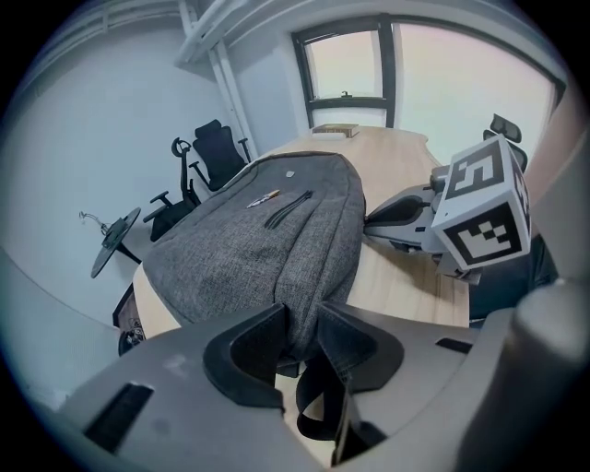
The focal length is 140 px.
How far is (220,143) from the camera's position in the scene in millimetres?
1388

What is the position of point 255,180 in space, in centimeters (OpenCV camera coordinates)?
(-11.0, -14.6, 34.0)

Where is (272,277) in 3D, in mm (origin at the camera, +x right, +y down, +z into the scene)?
(-21, 35, 114)

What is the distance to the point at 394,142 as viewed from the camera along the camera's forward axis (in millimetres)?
500

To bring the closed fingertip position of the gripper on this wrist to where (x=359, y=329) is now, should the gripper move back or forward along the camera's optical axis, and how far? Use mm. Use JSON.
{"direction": "back", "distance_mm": 50}

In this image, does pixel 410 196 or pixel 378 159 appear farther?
pixel 378 159

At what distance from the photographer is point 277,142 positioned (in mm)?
1574

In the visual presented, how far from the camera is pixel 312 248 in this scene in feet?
0.40

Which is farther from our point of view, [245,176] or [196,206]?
[196,206]

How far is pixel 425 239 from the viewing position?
11.0 centimetres

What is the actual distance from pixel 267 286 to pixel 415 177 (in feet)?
1.48

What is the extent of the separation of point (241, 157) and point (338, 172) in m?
1.82

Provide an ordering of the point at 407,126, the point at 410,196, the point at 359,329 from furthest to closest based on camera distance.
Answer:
the point at 407,126 > the point at 410,196 > the point at 359,329

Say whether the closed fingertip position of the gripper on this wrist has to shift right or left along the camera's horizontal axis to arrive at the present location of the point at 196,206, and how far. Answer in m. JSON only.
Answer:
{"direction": "left", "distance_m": 0.982}

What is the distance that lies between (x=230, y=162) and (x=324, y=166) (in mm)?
1677

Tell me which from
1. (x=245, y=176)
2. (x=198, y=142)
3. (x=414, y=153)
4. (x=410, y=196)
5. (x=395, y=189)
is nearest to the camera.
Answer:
(x=410, y=196)

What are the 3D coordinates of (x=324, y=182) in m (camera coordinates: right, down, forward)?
(0.047, -0.092, 0.230)

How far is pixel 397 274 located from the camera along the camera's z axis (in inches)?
6.71

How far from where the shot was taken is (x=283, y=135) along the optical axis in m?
1.46

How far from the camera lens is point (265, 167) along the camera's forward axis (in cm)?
36.5

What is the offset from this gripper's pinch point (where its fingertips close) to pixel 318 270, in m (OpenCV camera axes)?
(0.009, -0.025, 0.001)

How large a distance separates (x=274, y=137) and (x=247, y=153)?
45.1 centimetres

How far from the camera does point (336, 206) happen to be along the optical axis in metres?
0.15

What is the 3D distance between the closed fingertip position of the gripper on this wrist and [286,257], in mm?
41

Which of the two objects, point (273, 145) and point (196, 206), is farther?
point (273, 145)

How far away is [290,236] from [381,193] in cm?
26.9

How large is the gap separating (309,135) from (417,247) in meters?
0.87
